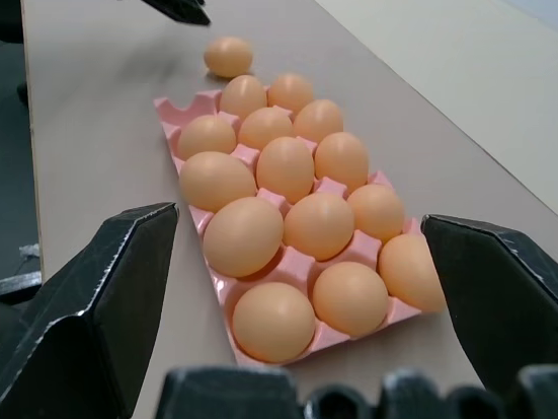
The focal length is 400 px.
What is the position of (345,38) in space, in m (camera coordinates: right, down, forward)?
(0.087, -0.223, 0.513)

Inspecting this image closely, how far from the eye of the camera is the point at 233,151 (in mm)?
285

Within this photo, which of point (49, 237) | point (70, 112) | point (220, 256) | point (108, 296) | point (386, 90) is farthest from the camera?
point (386, 90)

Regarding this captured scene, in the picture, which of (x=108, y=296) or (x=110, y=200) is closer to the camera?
(x=108, y=296)

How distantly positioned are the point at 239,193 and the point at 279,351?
96mm

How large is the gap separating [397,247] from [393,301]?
1.30 inches

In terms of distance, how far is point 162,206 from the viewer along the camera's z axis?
0.09 m

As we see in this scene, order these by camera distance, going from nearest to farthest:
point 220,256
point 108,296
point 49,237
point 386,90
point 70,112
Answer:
1. point 108,296
2. point 220,256
3. point 49,237
4. point 70,112
5. point 386,90

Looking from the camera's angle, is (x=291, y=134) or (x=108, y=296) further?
(x=291, y=134)

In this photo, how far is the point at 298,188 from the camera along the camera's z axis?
0.26 m

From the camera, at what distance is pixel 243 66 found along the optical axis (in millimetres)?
397

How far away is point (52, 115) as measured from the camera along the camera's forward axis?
0.34 m

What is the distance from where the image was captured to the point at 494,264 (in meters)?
0.07

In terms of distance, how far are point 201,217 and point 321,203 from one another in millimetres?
72

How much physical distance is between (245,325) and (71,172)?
7.58 inches

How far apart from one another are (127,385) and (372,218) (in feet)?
0.65

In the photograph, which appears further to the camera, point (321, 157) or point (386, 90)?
point (386, 90)

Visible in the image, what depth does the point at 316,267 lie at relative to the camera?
230mm

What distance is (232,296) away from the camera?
0.693 ft

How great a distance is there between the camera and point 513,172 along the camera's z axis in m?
0.36

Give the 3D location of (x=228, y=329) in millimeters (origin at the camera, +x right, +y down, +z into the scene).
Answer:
(-26, 62, 209)

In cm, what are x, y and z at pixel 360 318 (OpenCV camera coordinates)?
(4.1, 5.4, 20.4)

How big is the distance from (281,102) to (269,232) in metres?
0.15
